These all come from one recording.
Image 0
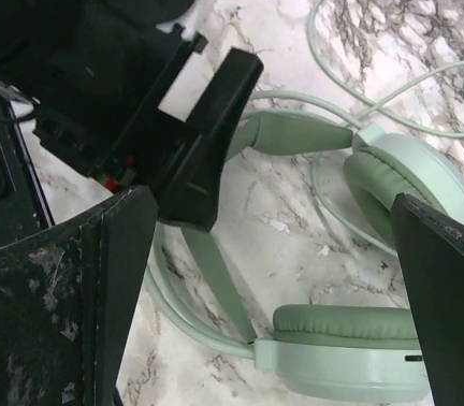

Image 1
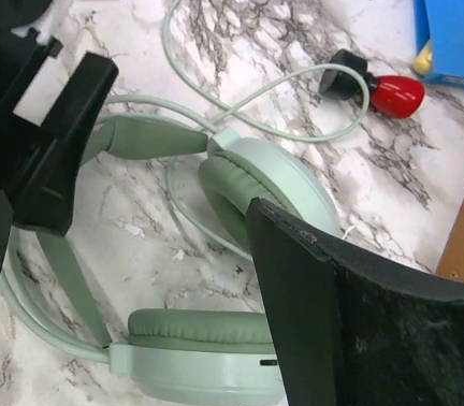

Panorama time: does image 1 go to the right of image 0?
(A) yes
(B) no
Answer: A
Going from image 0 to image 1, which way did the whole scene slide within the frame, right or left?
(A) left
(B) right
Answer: A
